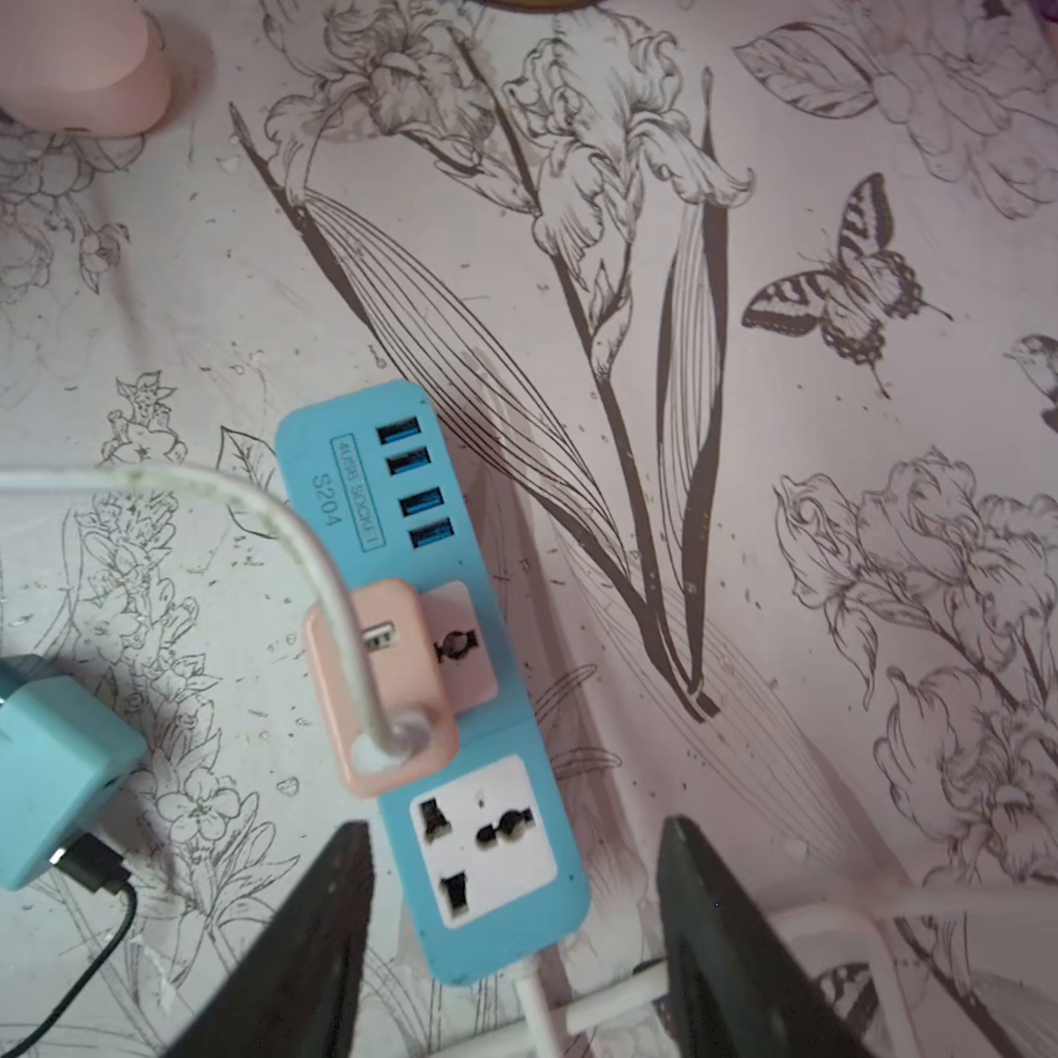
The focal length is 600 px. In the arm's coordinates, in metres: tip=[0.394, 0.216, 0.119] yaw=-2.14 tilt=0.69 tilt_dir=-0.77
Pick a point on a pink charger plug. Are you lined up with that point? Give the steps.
Pink charger plug: at (404, 651)
Spot straight below the gripper: (474, 767)
Error right in the picture ~ -0.020 m
Error up in the picture ~ 0.030 m
Picture right, in the arm's axes = (cos(yaw), sin(yaw)) = (cos(-2.14), sin(-2.14)) = (-0.539, -0.842)
Picture up, in the arm's axes = (-sin(yaw), cos(yaw)) = (0.842, -0.539)
Move = error right * picture right + error up * picture up = -0.020 * (-0.539, -0.842) + 0.030 * (0.842, -0.539) = (0.036, 0.001) m
Goal = tip + move = (0.394, 0.216) + (0.036, 0.001) = (0.430, 0.217) m
Distance to move = sqrt(0.036**2 + 0.001**2) = 0.036 m
Lined up (within 0.02 m)? 0.036 >= 0.02, so no
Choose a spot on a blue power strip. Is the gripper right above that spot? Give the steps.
Blue power strip: at (363, 453)
Spot straight below the gripper: (474, 767)
Error right in the picture ~ -0.036 m
Error up in the picture ~ 0.084 m
Picture right, in the arm's axes = (cos(yaw), sin(yaw)) = (cos(-2.14), sin(-2.14)) = (-0.539, -0.842)
Picture up, in the arm's axes = (-sin(yaw), cos(yaw)) = (0.842, -0.539)
Move = error right * picture right + error up * picture up = -0.036 * (-0.539, -0.842) + 0.084 * (0.842, -0.539) = (0.090, -0.015) m
Goal = tip + move = (0.394, 0.216) + (0.090, -0.015) = (0.484, 0.201) m
Distance to move = sqrt(0.090**2 + (-0.015)**2) = 0.091 m
Lined up (within 0.02 m)? 0.091 >= 0.02, so no
